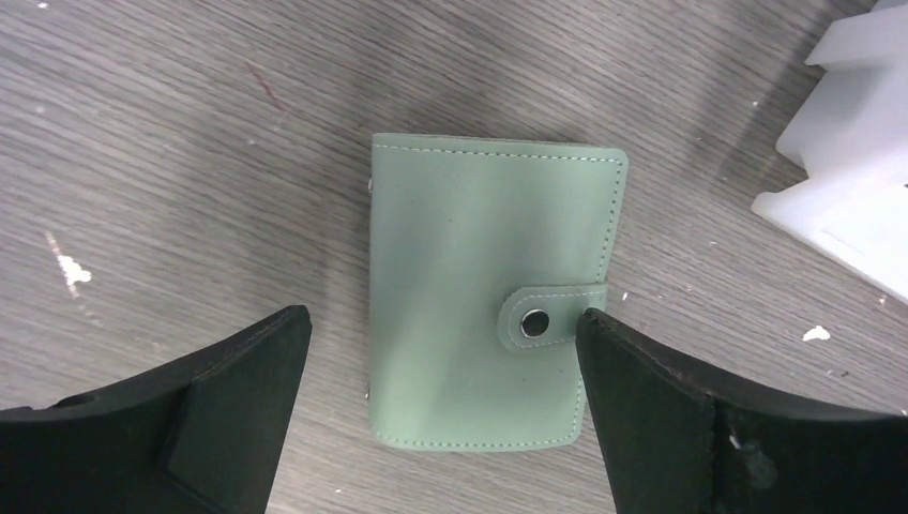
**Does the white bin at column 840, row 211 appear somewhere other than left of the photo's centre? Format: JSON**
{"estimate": "yes"}

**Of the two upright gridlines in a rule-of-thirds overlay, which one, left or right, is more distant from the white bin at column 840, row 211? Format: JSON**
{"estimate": "left"}

